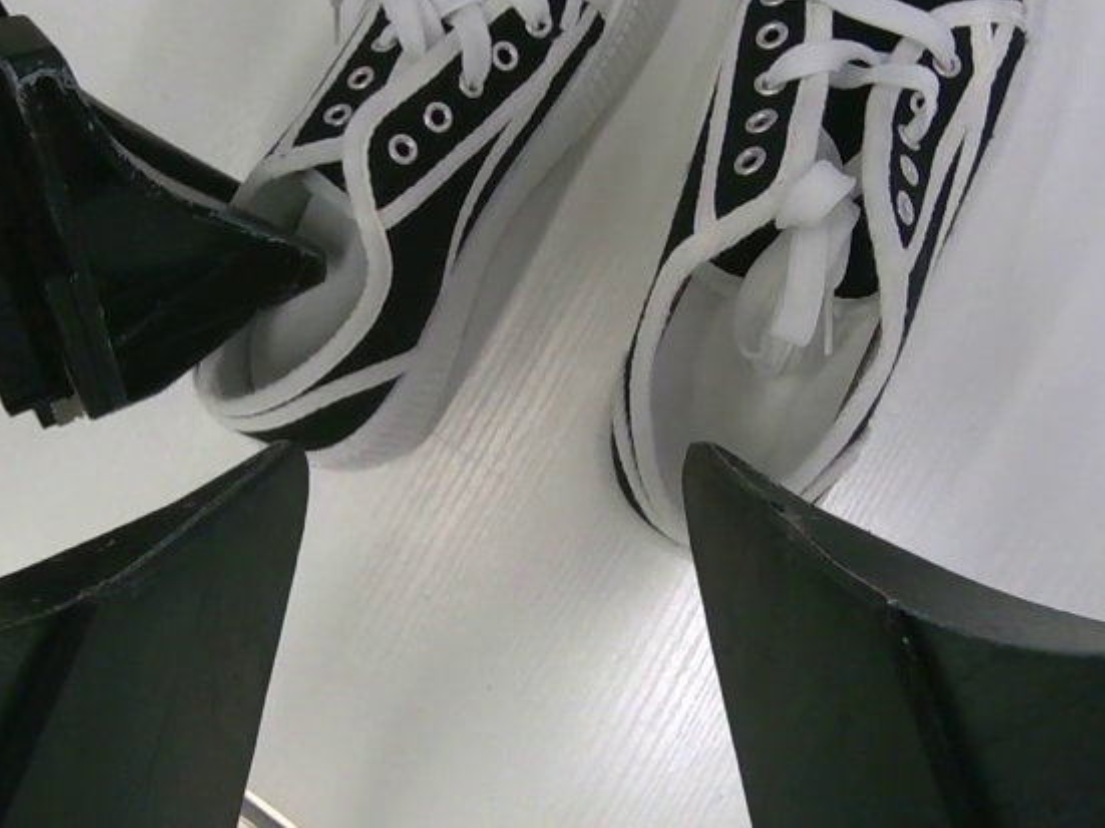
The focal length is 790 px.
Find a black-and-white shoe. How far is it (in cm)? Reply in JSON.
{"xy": [889, 1], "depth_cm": 21.7}
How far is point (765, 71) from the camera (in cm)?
21.6
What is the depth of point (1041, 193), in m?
0.260
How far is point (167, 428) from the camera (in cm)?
33.3
